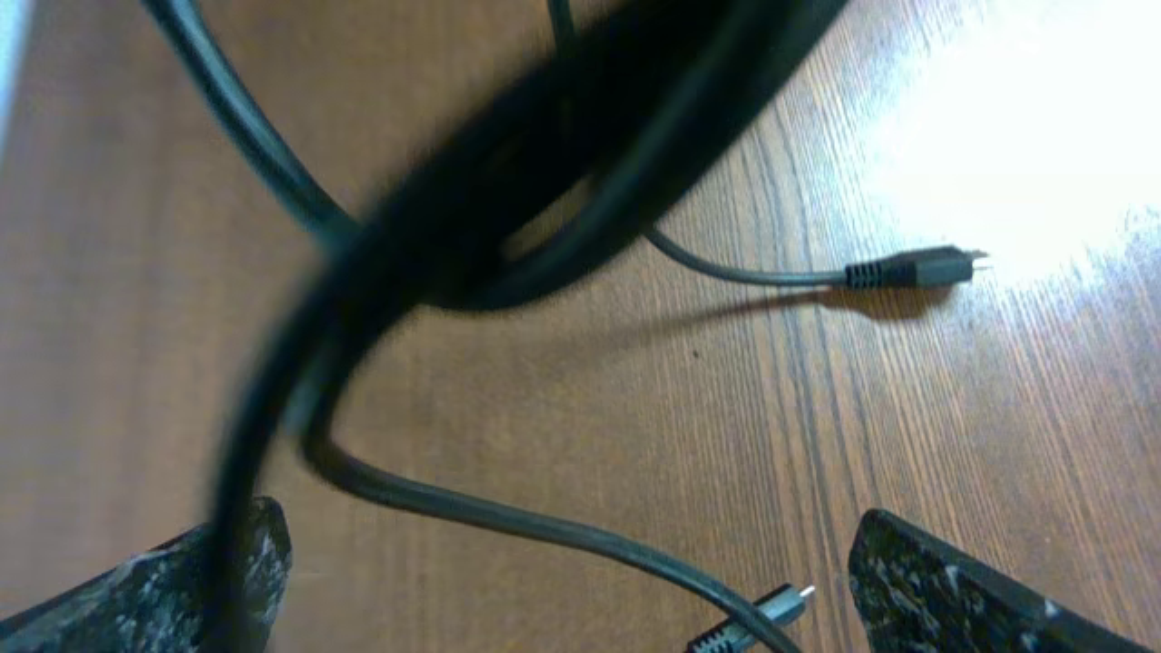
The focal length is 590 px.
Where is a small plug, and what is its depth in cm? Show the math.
Pixel: (936, 265)
Edges: (847, 275), (980, 262)
Apparent size = sqrt((980 - 847)^2 + (275 - 262)^2) = 134 px
Physical size ≈ 5.1 cm
Depth = focal length * physical size / apparent size = 590 * 5.1 / 134 = 22.5 cm
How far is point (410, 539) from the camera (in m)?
0.236
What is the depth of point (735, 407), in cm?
23.5
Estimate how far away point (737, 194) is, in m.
0.262
